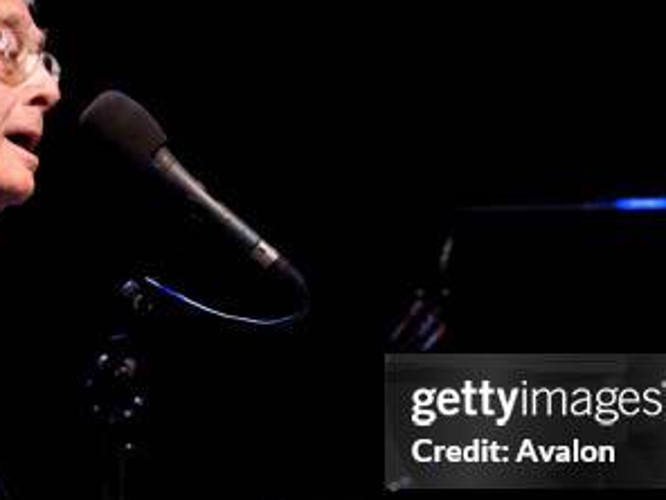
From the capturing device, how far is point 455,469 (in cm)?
637

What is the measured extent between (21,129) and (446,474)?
6.80 feet

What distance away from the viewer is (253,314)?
29.8ft

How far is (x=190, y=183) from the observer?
15.1 feet

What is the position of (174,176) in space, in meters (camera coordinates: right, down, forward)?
(-0.28, -0.13, 4.63)

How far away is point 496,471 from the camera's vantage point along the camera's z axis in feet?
20.0

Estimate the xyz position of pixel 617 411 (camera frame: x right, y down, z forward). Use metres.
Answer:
(0.70, 0.39, 6.38)

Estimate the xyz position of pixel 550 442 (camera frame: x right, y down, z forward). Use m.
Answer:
(0.53, 0.47, 6.30)

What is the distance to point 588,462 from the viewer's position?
6.18 m

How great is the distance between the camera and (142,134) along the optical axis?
466 centimetres

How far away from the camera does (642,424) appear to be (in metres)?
6.34

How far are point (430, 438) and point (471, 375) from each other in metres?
0.30

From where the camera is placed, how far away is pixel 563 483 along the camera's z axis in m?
5.96

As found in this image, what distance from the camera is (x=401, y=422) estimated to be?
21.8 ft
